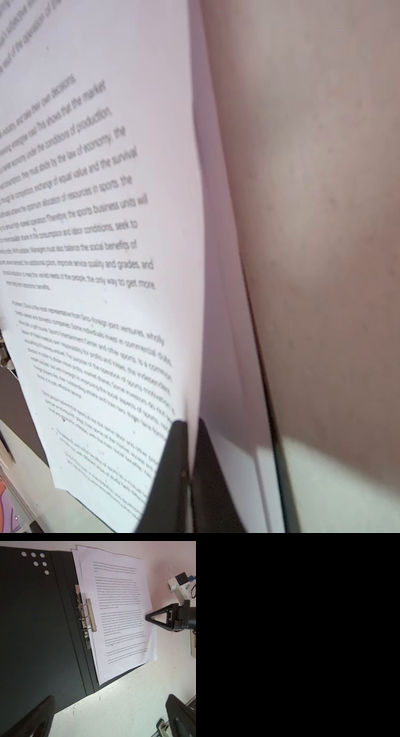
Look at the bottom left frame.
Query: Give the horizontal offset in the image from the fingertips to the silver clip at (86, 617). (in millimeters)
Result: Roughly 49 millimeters left for the silver clip at (86, 617).
Query: Forward gap along the approach axis between gripper tips and the silver clip at (86, 617)? (in millimeters)
Result: Approximately 196 millimeters.
